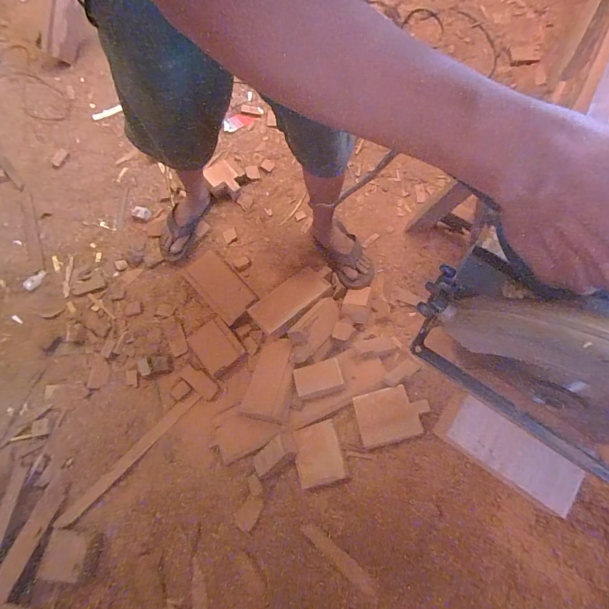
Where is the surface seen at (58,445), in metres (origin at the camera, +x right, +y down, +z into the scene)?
(-0.753, 0.430, 1.106)

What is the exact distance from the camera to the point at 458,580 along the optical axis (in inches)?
27.60

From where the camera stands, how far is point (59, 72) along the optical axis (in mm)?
1484

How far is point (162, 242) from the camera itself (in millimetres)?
1206

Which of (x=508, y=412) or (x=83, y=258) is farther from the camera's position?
(x=83, y=258)

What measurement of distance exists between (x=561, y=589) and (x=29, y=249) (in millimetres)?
1683

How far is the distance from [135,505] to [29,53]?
1.863 metres

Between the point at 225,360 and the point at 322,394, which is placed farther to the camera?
the point at 225,360

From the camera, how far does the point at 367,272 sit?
111.9 centimetres

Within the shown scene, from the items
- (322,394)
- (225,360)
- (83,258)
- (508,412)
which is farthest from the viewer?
(83,258)

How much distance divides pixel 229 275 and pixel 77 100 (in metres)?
1.023

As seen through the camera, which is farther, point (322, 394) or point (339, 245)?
point (339, 245)

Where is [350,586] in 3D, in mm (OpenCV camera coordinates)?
(107, 661, 850)

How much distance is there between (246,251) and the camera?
118.7cm

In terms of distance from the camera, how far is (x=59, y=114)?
1445 millimetres

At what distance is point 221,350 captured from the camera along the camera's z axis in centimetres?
110.5

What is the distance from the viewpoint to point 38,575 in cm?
98.6

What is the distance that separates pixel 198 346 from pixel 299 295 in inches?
13.84

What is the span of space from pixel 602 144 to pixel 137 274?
1.241 m

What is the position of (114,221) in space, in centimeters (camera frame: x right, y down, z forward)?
(-67.0, -29.2, 127.4)

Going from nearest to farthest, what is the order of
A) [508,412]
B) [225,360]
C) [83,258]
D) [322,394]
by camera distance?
[508,412] → [322,394] → [225,360] → [83,258]

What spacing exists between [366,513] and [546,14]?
7.138 feet

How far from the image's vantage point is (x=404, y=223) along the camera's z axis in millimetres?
1219
